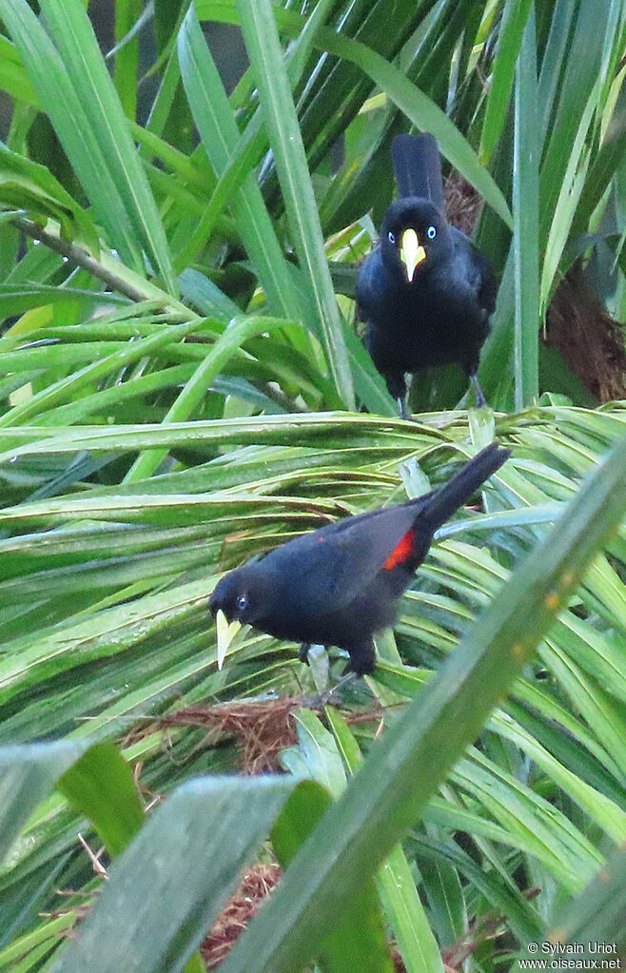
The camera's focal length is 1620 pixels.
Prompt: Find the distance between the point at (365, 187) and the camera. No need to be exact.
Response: around 156 cm

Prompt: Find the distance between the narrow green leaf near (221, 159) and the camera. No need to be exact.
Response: around 131 cm

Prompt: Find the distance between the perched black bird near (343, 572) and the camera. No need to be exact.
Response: around 110 cm

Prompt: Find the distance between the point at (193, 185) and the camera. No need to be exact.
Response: around 139 cm

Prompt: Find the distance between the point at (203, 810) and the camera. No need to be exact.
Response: around 55 cm

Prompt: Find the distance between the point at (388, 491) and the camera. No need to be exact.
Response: around 107 cm

